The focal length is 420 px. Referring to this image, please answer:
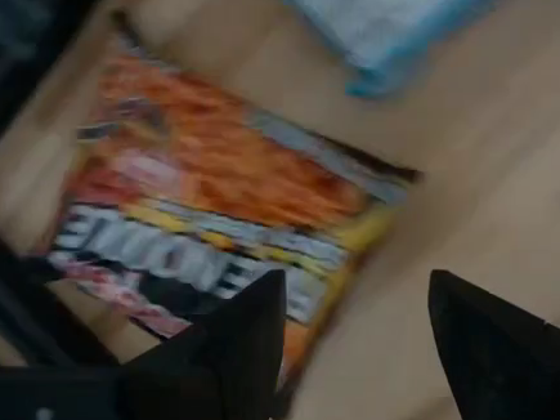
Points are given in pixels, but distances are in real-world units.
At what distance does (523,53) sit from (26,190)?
0.224 metres

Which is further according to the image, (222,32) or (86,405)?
(222,32)

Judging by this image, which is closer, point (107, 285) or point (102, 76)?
point (107, 285)

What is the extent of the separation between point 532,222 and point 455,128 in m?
0.048

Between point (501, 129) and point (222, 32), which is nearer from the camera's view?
point (501, 129)

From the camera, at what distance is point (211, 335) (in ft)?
0.228

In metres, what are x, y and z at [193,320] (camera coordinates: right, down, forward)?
(-0.030, 0.040, 0.153)

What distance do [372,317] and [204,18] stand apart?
0.473 feet

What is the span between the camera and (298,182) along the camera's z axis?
0.142 metres

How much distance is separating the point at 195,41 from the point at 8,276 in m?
0.134

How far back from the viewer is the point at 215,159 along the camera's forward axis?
0.152 metres

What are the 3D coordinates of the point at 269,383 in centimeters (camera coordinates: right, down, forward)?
(-0.2, 3.5, 8.5)

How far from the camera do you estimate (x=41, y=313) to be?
0.198 meters

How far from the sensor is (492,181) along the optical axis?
15.6cm

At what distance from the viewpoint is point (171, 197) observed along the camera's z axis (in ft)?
0.517

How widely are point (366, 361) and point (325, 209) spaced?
7.8cm

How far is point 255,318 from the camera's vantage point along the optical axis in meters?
0.076

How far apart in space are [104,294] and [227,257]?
53 mm

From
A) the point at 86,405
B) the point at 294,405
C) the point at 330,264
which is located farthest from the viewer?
the point at 294,405

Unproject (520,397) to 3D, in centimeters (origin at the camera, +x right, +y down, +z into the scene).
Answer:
(3.8, 3.0, 6.1)

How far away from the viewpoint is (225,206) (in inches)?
5.90

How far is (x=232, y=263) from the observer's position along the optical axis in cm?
14.8

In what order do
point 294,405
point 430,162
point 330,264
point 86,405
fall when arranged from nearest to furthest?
point 86,405 < point 330,264 < point 430,162 < point 294,405
